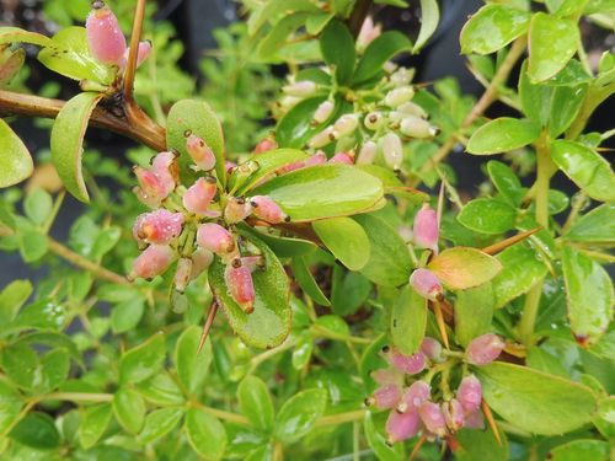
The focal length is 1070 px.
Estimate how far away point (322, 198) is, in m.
0.178
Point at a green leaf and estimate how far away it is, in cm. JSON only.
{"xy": [324, 192], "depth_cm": 17.9}
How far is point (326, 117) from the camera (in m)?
0.249
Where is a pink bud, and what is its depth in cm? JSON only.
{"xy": [240, 285], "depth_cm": 17.6}
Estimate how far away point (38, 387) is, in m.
0.256
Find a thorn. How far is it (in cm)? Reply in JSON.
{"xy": [491, 422], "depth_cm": 20.0}
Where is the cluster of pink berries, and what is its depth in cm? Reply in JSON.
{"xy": [196, 224], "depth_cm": 17.9}
